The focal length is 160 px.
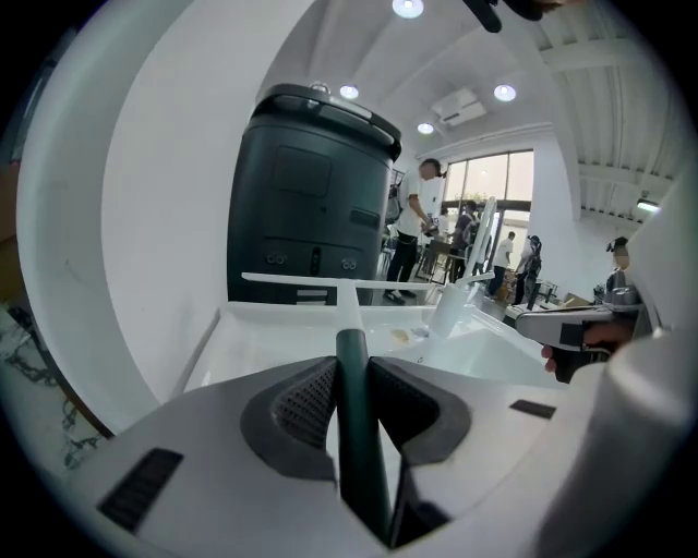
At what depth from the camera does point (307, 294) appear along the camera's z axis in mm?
505

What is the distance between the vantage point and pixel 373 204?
0.521 m

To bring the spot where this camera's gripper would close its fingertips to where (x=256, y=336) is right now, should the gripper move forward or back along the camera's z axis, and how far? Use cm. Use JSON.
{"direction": "forward", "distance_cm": 11.1}

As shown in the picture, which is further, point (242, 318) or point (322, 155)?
point (322, 155)

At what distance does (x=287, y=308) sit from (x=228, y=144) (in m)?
0.278

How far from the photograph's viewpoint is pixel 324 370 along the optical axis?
0.086 metres

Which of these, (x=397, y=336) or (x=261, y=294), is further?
(x=261, y=294)

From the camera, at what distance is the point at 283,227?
0.420 metres

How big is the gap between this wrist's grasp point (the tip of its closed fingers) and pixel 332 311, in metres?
0.200

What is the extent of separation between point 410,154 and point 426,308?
22.370 feet

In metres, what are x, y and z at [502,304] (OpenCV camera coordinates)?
(2.952, 0.541, 2.542)

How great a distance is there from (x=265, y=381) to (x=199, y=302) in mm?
179

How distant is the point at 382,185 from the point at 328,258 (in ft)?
1.031

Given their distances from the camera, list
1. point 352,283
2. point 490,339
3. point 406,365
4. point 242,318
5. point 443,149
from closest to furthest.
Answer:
point 406,365 → point 352,283 → point 242,318 → point 490,339 → point 443,149

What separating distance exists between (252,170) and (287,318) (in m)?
0.391

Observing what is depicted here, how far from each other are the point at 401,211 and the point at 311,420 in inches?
68.39

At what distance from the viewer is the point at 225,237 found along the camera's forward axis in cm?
24.2

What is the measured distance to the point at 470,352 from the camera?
0.377 meters

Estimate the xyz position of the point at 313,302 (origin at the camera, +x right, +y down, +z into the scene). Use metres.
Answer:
(-0.121, 0.082, 0.522)

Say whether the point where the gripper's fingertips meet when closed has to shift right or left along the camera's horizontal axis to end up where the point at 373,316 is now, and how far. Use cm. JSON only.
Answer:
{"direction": "right", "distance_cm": 3.8}

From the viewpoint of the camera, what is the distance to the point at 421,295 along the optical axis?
211.1 cm

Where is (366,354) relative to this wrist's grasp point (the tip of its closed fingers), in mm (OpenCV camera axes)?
(3, -1, -5)

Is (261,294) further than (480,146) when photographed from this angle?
No

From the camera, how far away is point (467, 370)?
374 mm

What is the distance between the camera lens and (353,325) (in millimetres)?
118

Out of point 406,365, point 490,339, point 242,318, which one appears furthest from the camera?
point 490,339

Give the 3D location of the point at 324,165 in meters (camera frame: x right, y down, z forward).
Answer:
(-0.074, -0.313, 0.407)
